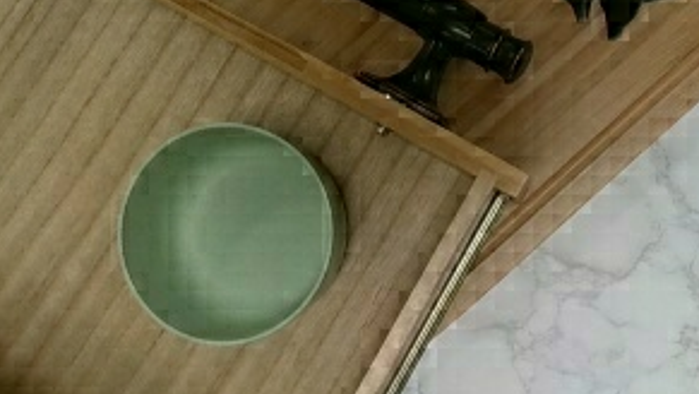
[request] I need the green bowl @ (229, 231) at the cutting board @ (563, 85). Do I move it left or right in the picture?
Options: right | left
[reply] right
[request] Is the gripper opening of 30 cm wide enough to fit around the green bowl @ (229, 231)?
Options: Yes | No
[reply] Yes
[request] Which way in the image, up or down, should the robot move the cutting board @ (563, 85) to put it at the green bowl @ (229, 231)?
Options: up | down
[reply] down
